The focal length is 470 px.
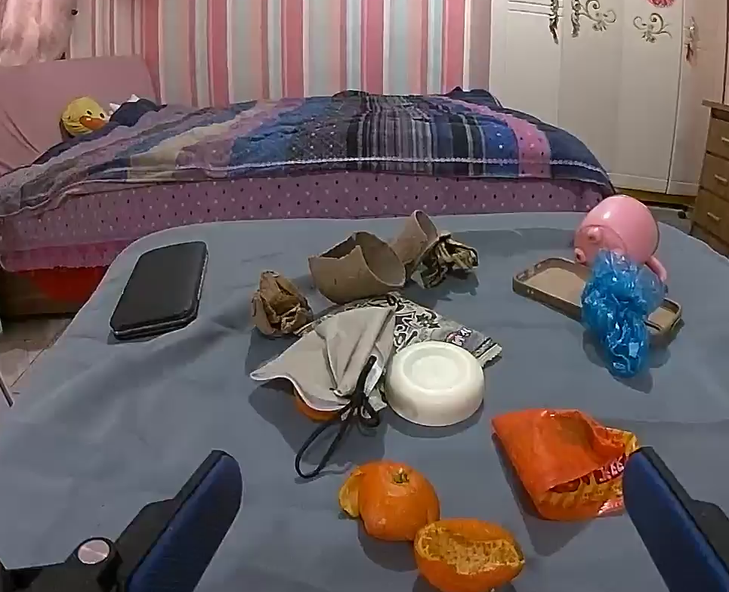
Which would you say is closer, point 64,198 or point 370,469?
point 370,469

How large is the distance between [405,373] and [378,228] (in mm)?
286

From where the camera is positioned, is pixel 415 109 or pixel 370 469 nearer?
pixel 370 469

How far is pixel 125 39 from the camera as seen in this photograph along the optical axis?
2.559 metres

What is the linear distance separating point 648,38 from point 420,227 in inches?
106.28

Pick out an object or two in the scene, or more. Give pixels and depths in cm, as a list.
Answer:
- grey drawstring pouch (335, 354): 27.2 cm
- white bowl (435, 384): 26.3 cm
- black phone (162, 290): 40.0 cm
- orange plastic wrapper (562, 460): 19.7 cm

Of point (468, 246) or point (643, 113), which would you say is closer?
point (468, 246)

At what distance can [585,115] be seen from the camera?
2.295m

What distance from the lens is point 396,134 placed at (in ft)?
3.824

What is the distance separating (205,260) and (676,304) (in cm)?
45.3

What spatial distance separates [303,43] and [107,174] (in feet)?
6.722

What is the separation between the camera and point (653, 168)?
93.66 inches

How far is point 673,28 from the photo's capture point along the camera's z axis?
1978 mm

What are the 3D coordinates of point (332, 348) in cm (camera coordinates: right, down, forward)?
(-1.9, 3.1, 27.6)

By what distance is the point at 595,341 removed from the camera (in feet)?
1.044

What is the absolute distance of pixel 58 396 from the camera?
0.924ft

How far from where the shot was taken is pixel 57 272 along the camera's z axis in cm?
132.1

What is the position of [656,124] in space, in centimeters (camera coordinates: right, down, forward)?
(169.6, -107.1, 225.9)
